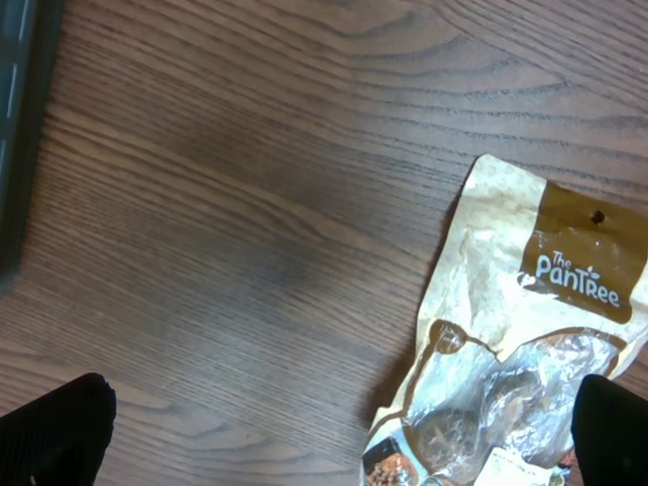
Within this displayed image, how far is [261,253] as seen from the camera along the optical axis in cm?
27.2

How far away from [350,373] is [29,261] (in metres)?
0.218

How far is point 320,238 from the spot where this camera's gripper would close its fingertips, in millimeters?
177

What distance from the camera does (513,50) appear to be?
23.6cm

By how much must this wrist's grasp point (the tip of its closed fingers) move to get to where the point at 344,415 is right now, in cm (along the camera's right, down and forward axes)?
(1.3, 8.3, 20.3)

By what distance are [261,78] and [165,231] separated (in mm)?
108

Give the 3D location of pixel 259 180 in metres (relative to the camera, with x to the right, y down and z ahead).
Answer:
(-0.038, -0.037, 0.261)

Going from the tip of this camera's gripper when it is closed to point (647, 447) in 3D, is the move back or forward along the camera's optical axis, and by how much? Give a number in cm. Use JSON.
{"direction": "back", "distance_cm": 2.7}

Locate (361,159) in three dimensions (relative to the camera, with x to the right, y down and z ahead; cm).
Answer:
(2.2, -4.8, 25.5)

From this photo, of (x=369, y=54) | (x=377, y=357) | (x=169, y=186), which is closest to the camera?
(x=369, y=54)

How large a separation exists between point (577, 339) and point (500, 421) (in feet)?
0.225

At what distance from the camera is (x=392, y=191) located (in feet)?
0.847

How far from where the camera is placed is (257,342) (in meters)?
0.288

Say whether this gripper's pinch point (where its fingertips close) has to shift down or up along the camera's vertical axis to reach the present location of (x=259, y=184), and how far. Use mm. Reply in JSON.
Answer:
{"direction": "up", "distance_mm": 69}

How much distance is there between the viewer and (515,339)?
25.1cm

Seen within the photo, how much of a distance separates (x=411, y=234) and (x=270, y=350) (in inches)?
4.65

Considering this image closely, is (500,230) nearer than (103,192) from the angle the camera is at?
Yes

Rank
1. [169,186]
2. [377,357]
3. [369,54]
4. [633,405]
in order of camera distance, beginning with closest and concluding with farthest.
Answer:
[633,405]
[369,54]
[169,186]
[377,357]

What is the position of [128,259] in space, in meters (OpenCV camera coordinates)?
(-0.122, 0.011, 0.278)

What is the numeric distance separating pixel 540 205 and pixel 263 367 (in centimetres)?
20.0

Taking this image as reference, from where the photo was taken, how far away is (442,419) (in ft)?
0.885

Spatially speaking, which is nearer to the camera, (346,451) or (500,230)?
(500,230)

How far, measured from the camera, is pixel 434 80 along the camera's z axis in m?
0.242

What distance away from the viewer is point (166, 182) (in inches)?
10.41

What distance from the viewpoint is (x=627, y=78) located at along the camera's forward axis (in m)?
0.236

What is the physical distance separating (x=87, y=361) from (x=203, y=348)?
8.1 cm

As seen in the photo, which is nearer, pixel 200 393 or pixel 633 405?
pixel 633 405
